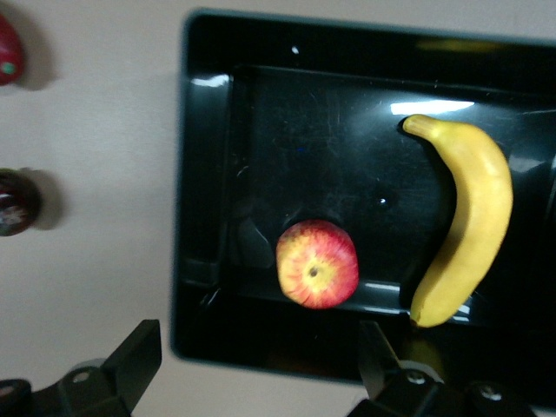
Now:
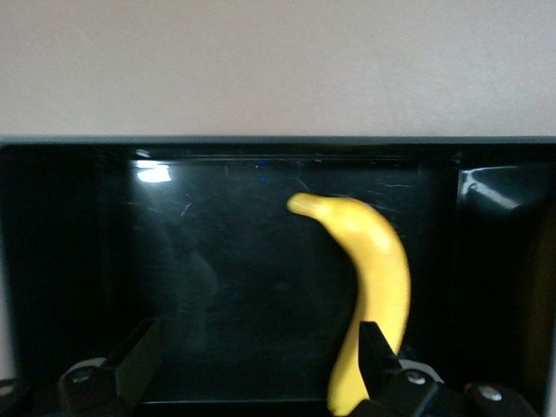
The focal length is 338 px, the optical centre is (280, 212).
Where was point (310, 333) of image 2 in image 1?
[400, 251]
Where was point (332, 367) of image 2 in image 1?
[415, 286]
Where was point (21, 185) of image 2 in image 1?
[196, 59]
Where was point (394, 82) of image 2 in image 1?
[527, 12]
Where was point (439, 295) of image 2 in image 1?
[531, 232]
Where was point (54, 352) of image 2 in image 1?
[194, 218]
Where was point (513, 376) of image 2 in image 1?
out of view
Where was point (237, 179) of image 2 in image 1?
[356, 95]
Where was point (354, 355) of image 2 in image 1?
[447, 270]
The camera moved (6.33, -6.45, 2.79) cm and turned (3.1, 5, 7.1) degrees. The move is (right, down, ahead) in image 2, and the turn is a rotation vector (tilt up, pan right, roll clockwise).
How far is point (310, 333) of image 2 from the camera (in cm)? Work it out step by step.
Same point in image 1: (400, 251)
Lens distortion: small
With the camera's turn undone = (400, 251) rotated by (-3.1, -5, -7.1) degrees = (373, 255)
Parallax in y = 255 - 333 = -78 px
Pixels from centre = 255 - 212 = 43 px
Depth = (focal length · move down - pixels from centre · move ahead) / parallax = (338 · (-6.45) - 43 · 2.79) / (-78) = (-2180.1 - 119.97) / (-78) = -2300.07 / (-78) = 29.5 cm
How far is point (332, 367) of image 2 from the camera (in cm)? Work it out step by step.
Same point in image 1: (415, 286)
Lens distortion: small
With the camera's turn undone = (415, 286) rotated by (-3.1, -5, -7.1) degrees = (392, 287)
Parallax in y = 287 - 367 = -80 px
Pixels from centre = 287 - 212 = 75 px
Depth = (focal length · move down - pixels from centre · move ahead) / parallax = (338 · (-6.45) - 75 · 2.79) / (-80) = (-2180.1 - 209.25) / (-80) = -2389.35 / (-80) = 29.9 cm
